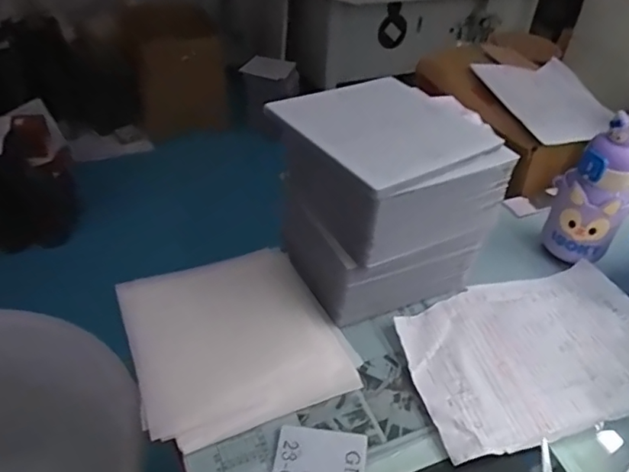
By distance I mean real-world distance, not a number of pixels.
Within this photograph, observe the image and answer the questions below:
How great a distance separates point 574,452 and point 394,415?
17.2 cm

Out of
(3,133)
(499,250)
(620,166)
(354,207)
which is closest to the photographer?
(354,207)

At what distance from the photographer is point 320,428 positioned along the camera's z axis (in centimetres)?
49.7

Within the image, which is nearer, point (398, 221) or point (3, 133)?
point (398, 221)

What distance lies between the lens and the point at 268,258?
647 millimetres

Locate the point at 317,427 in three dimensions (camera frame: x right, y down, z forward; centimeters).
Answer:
(0.3, 18.0, 49.9)

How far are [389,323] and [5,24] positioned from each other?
2143mm

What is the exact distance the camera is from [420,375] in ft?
1.777

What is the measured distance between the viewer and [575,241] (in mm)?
659

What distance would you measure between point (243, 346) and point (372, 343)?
0.139 m

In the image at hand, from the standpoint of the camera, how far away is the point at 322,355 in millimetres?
560

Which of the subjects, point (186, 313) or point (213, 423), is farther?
point (186, 313)

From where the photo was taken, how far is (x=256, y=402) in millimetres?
517

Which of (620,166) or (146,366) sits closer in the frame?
(146,366)

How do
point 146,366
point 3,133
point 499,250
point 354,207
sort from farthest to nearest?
1. point 3,133
2. point 499,250
3. point 146,366
4. point 354,207

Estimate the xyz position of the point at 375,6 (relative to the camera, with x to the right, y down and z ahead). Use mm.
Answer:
(275, -1035, 2375)

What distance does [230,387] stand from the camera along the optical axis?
1.744ft

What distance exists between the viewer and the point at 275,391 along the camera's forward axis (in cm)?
52.7

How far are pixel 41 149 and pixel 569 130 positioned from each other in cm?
152.2

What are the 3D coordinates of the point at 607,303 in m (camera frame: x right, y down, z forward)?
(0.353, 0.081, 0.613)

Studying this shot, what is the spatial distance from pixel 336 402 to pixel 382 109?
310mm

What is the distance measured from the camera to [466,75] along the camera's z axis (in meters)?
1.033

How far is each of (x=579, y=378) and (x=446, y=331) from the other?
14.6 cm
